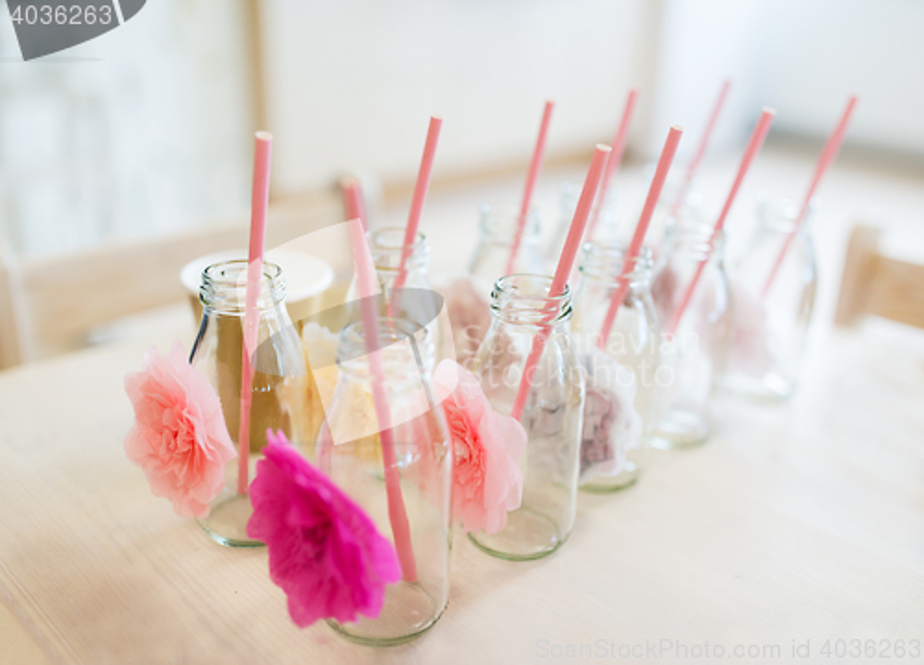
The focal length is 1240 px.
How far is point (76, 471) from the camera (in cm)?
73.0
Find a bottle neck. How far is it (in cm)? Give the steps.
Pixel: (390, 351)
Opposite edges: (337, 351), (433, 351)
Size in pixels = 433 − 337 = 96 px
Physical size ≈ 4.3 cm
Distance from the camera = focal length × physical size / size in pixels = 1240 × 4.3 / 96 = 55.5 cm
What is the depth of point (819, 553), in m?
0.674
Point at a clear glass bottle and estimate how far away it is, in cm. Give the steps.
Pixel: (407, 473)
Opposite edges: (381, 322), (411, 636)
Size in pixels = √((411 − 381)² + (636 − 322)²) = 315 px
Physical size ≈ 14.8 cm
Distance from the camera = focal length × physical size / size in pixels = 1240 × 14.8 / 315 = 58.3 cm
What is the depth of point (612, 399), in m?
0.683
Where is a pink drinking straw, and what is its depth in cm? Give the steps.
Pixel: (381, 401)
Opposite edges: (355, 220), (407, 579)
Size in pixels = √((407 − 355)² + (579 − 220)²) = 363 px
Physical size ≈ 16.4 cm
Distance from the camera = focal length × physical size / size in pixels = 1240 × 16.4 / 363 = 56.0 cm
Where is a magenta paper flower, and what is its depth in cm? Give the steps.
Pixel: (316, 540)
Opposite edges: (267, 435), (374, 617)
Size in pixels = √((374 − 267)² + (617 − 435)²) = 211 px
Physical size ≈ 9.2 cm
Distance from the camera = focal length × physical size / size in pixels = 1240 × 9.2 / 211 = 54.1 cm
